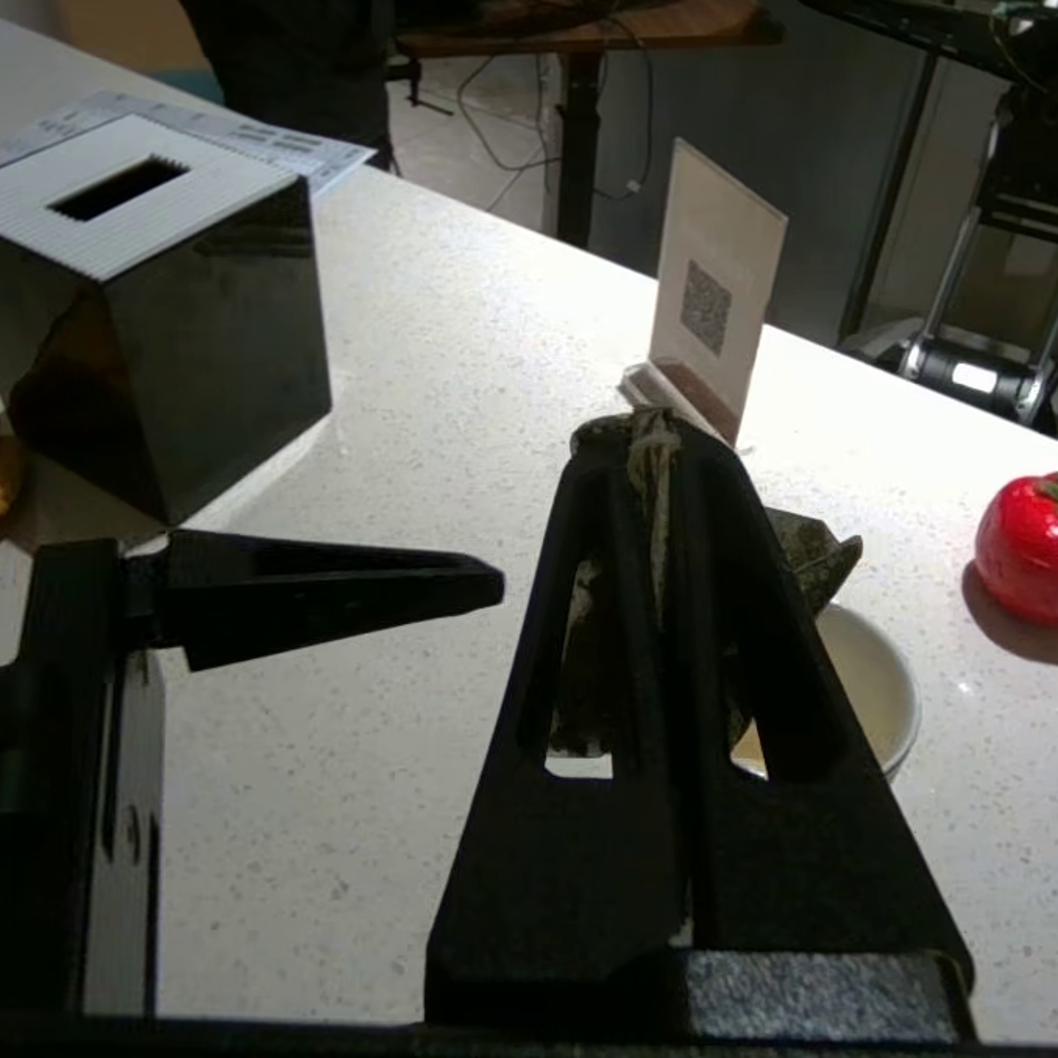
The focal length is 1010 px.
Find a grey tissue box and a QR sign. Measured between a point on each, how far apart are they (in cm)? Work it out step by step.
Grey tissue box: at (131, 241), depth ≈ 47.4 cm
QR sign: at (707, 298), depth ≈ 59.2 cm
Offset in the image plane ≈ 28.9 cm
Depth offset = 59.2 - 47.4 = 11.8 cm
Total distance = sqrt(offset in the image plane^2 + depth offset^2) = sqrt(28.9^2 + 11.8^2) = 31.2 cm
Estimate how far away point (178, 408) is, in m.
0.517
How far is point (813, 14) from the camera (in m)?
1.542
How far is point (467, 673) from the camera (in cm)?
49.0
